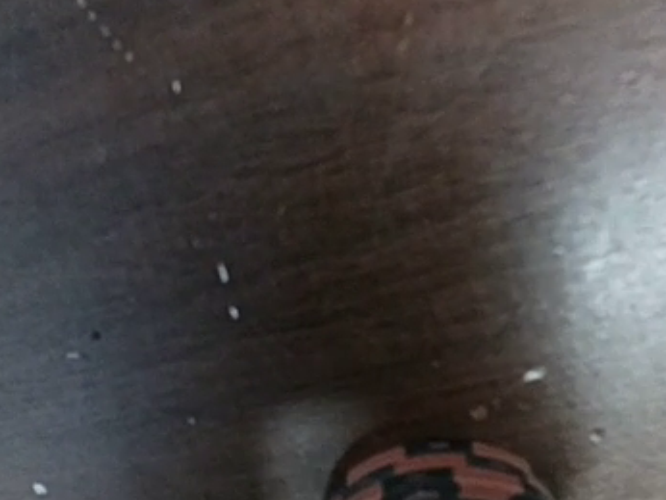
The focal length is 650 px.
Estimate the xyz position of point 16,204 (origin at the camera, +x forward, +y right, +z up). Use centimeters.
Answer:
(8.3, -4.4, 0.6)

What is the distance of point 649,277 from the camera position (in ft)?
0.263

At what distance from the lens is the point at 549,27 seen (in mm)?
69

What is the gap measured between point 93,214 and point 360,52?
0.132ft

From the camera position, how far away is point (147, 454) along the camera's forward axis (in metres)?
0.098

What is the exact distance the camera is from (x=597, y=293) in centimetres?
8.2

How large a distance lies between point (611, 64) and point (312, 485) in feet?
0.247

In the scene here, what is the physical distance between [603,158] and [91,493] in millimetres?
97

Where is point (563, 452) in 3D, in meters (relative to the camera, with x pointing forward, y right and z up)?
(0.093, 0.035, -0.032)

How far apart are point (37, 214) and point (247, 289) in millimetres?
31

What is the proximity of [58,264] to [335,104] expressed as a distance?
1.75 inches

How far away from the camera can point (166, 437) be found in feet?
0.316

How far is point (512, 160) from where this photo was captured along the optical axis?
7.6 centimetres

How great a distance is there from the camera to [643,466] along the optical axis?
0.093m

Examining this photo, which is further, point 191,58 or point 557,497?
point 557,497

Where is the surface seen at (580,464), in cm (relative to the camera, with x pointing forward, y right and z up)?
(9.3, 3.9, -3.4)

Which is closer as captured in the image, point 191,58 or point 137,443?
point 191,58

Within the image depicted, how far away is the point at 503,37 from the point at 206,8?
0.034 metres

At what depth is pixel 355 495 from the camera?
0.090 metres

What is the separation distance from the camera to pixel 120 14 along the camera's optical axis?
72 millimetres
